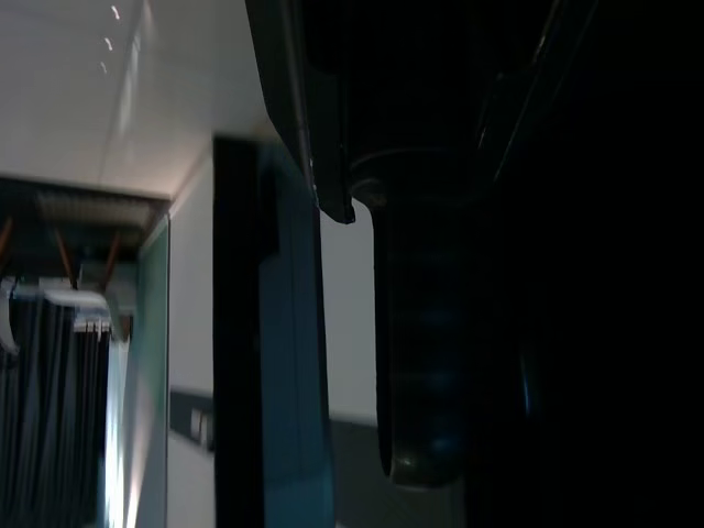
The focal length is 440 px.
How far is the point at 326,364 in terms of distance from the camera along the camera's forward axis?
95.8 centimetres

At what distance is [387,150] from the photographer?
7.0 cm

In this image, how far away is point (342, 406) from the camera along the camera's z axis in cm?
91.5

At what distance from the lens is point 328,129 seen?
0.211ft

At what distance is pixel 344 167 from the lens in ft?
0.236
